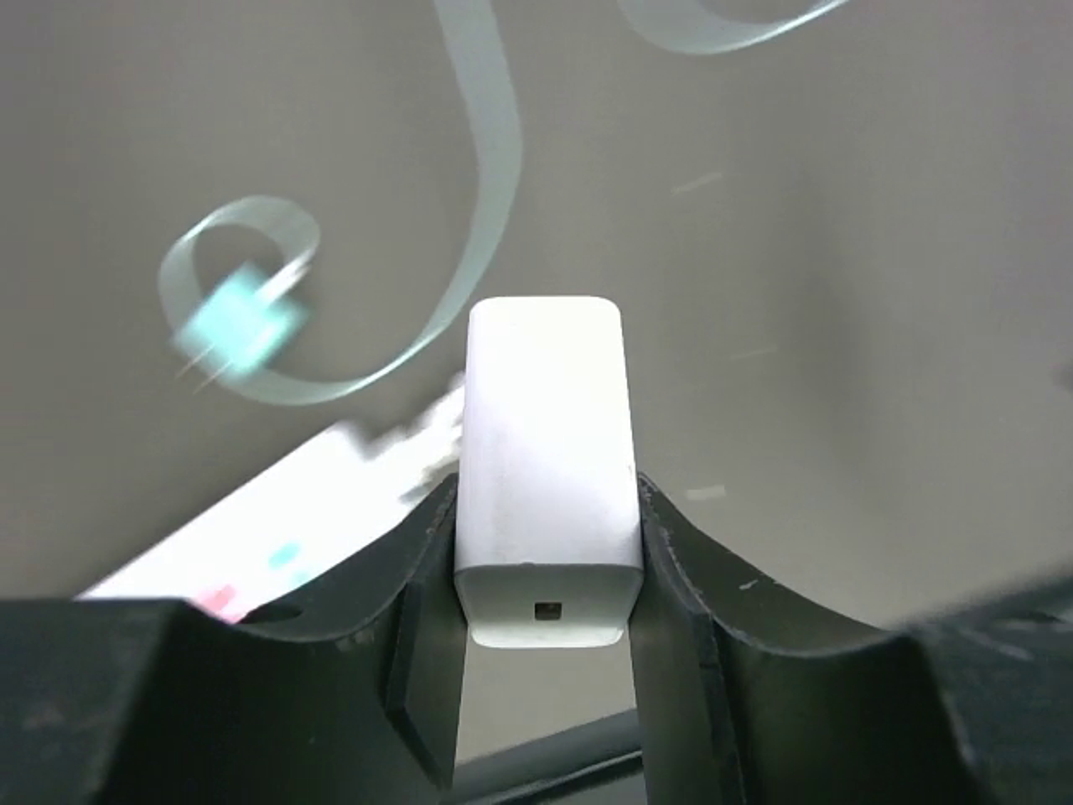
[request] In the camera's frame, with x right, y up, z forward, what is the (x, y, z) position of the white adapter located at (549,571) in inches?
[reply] [0.0, -1.0, 3.9]
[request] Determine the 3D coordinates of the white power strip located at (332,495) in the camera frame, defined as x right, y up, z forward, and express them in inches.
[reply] [-4.5, -1.9, 13.8]
